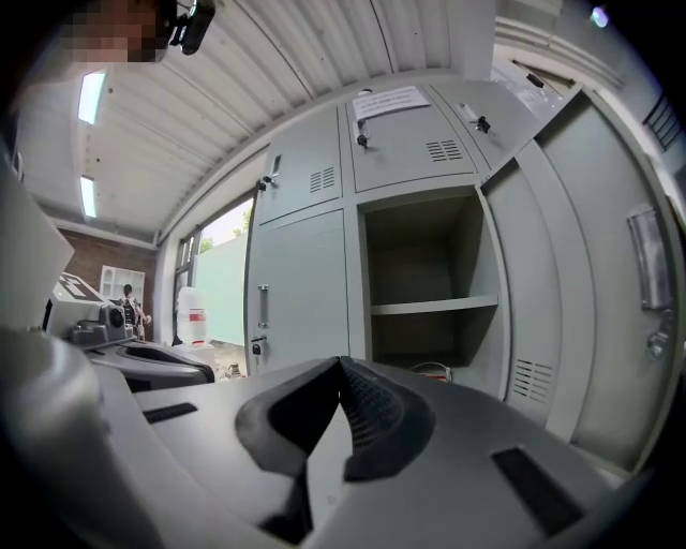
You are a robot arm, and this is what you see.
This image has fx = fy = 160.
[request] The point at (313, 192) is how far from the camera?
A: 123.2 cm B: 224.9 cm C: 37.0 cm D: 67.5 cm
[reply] C
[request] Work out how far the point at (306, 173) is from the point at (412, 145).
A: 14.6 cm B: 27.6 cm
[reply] B
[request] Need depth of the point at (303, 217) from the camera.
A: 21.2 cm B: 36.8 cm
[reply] B
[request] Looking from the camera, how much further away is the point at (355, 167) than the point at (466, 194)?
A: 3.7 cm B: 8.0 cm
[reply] B
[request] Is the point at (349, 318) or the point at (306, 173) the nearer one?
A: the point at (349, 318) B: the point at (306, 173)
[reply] A
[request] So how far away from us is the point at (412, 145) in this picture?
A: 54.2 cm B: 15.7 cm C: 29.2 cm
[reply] C
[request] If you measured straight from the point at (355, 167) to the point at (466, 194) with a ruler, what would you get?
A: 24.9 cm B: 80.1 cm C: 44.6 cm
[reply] A
